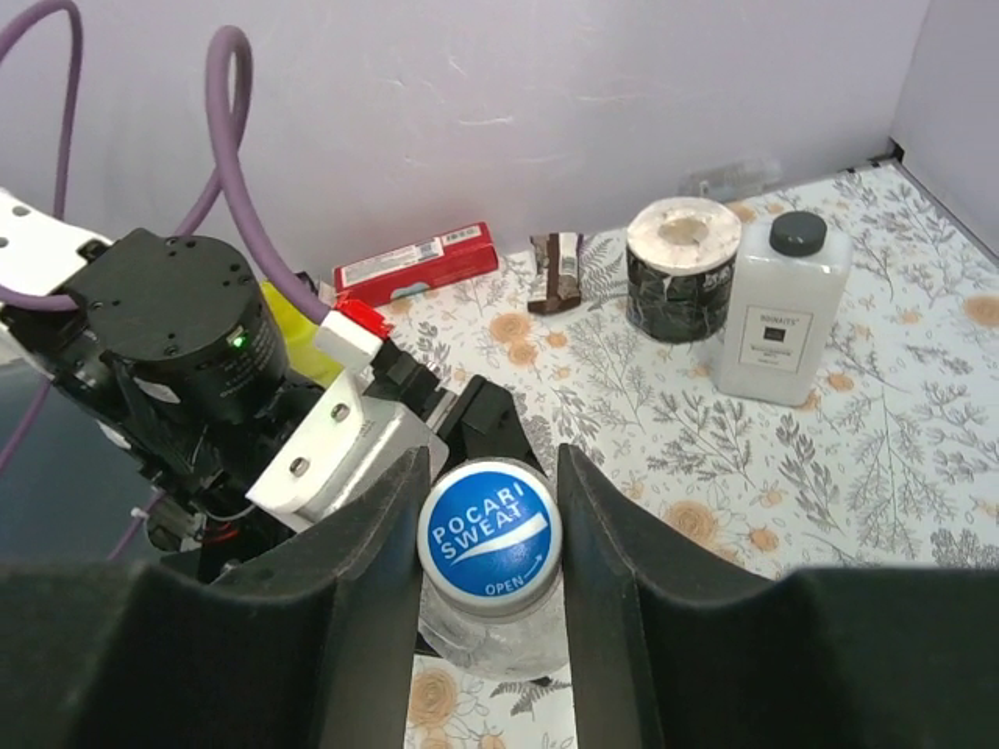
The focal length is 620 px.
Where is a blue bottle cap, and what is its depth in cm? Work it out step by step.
Position in the image: (490, 523)
Edges: (489, 459), (489, 617)
Apparent size = 617 - 459 = 158 px
Physical size ~ 3.1 cm
Distance = focal length * physical size / apparent size = 620 * 3.1 / 158 = 12.2 cm
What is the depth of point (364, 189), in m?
0.69
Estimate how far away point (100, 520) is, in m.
0.60
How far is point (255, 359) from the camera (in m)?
0.23
